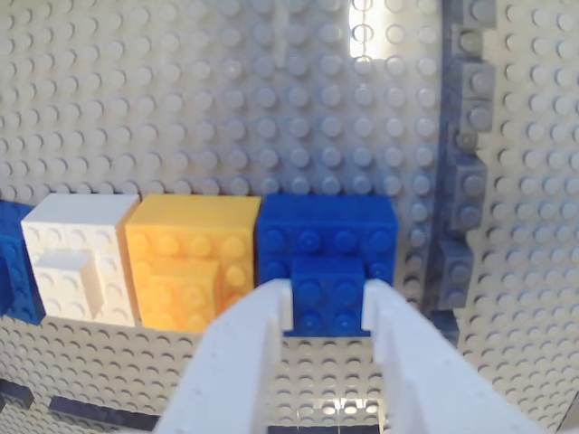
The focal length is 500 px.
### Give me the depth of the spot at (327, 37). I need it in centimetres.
11.4 centimetres

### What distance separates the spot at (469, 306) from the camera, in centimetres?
14.8 centimetres

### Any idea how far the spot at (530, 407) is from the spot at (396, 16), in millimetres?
165 millimetres

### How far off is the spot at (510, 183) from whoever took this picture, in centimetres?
12.9 centimetres

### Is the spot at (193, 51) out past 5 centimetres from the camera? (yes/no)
yes

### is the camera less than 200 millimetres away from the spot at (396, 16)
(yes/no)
yes

